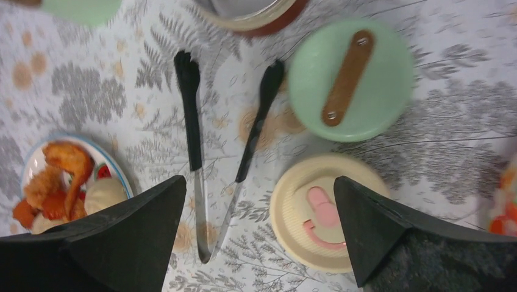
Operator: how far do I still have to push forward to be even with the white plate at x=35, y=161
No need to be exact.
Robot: Roughly 14 cm ahead of the tips.
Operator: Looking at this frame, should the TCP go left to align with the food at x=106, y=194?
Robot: yes
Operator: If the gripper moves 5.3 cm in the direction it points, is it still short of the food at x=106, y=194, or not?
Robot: yes
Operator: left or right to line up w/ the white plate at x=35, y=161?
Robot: Going by the photo, left.
